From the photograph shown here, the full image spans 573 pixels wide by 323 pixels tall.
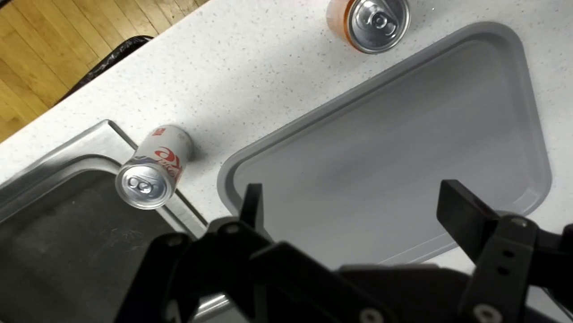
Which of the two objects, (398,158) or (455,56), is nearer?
(455,56)

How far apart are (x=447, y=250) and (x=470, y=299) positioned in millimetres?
501

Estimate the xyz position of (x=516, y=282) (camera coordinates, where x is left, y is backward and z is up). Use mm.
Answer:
(-54, -78, -30)

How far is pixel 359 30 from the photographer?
0.914 feet

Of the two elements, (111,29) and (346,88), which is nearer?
(346,88)

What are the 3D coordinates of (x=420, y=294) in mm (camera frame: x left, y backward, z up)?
(-34, -85, -35)

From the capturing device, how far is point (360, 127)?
0.42 m

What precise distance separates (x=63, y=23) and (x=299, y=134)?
3.759 ft

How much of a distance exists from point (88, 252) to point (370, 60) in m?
0.63

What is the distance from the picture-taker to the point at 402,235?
50.5 centimetres

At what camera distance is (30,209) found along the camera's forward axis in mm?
563

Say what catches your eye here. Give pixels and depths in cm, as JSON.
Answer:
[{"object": "grey tray", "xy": [380, 134], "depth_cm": 43.0}]

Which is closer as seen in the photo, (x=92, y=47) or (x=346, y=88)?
(x=346, y=88)

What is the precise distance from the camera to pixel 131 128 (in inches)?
16.11

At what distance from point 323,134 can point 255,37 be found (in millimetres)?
145

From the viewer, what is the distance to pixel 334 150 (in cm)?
43.5

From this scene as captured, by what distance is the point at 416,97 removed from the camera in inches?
16.18

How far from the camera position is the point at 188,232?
1.577ft
